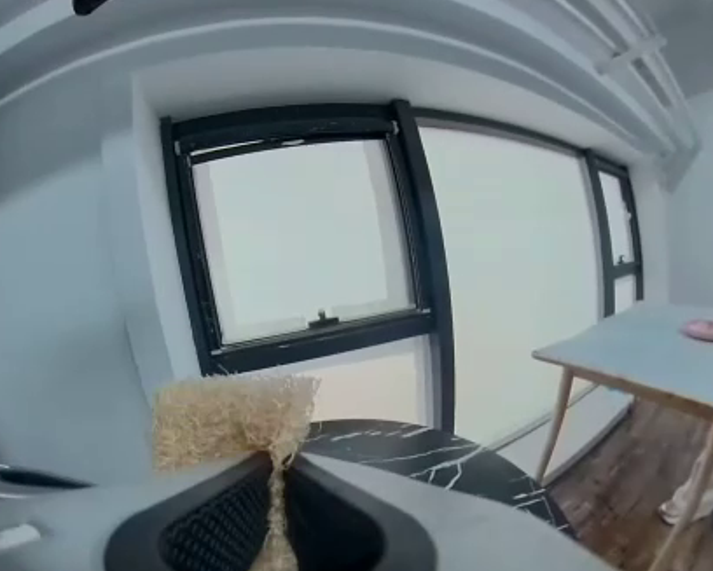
How far does pixel (278, 268) lie from the point of view of this shot? I need it in inches. Reply in plain English.
The camera sees pixel (278, 268) at a depth of 37.4 inches.
Estimate the extra distance from the camera to pixel (490, 367) compared with pixel (107, 178). I need it in inches. Reply in plain English.
Pixel (490, 367) is farther from the camera than pixel (107, 178) by 33.5 inches.
depth of pixel (196, 392)
I need it in inches. Reply in plain English.
The depth of pixel (196, 392) is 3.6 inches.
Need depth of pixel (290, 315) from the camera. I need it in inches. Reply in plain English.
Pixel (290, 315) appears at a camera distance of 38.0 inches.
Distance of pixel (95, 320) from the lens? I need it in inches. Reply in plain English.
Seen from the camera, pixel (95, 320) lies at a depth of 16.5 inches.
Tell me how far into the scene pixel (276, 135) sits, measured from the camera. I need it in inches. Reply in plain English.
The camera is separated from pixel (276, 135) by 34.1 inches.
What's the straight distance from pixel (196, 392) over to pixel (276, 135)? I need it in inches. Reply in plain English.
Straight-line distance, pixel (196, 392) to pixel (276, 135): 39.1 inches.
Give an estimate of the distance between pixel (290, 315) and pixel (95, 320). I need it in inches. Reply in plain English.
The segment joining pixel (290, 315) and pixel (95, 320) has a length of 25.9 inches.
